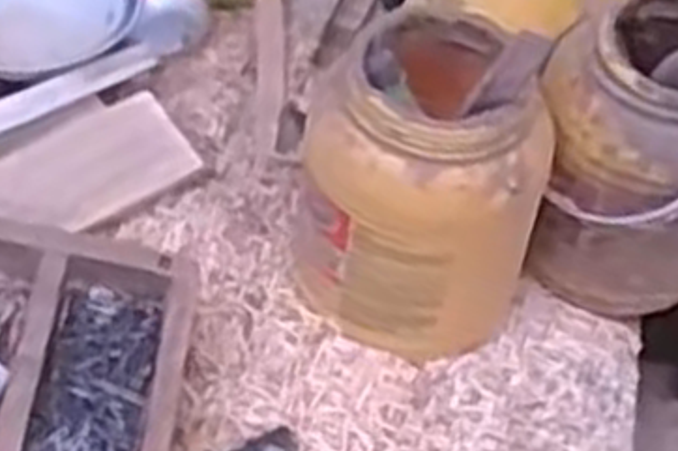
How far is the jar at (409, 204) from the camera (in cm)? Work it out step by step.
Opposite edges: (422, 6), (422, 362)
Real span ≈ 24.0 cm
Span in the image = 362 - 6 = 356 px
Focal length ≈ 1410 px
Distance = focal length * real span / span in the image = 1410 * 24.0 / 356 = 95.1 cm
